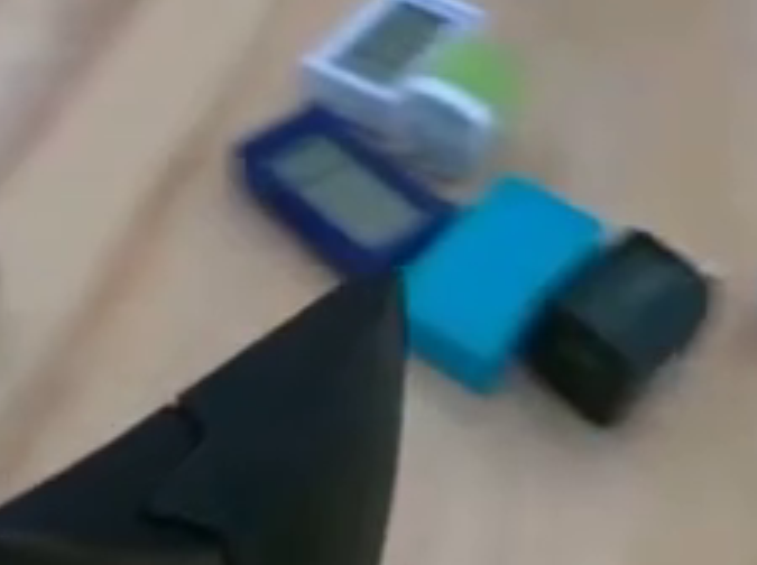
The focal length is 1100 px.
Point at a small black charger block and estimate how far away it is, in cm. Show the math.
Position in the image: (630, 304)
Edge pixels: (555, 392), (679, 254)
Span in the image = √((679 − 555)² + (392 − 254)²) = 186 px
True span ≈ 4.7 cm
Distance = focal length × true span ÷ span in the image = 1100 × 4.7 ÷ 186 = 27.8 cm
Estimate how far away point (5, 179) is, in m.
0.312
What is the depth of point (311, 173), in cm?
31.3
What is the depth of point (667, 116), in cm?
37.8
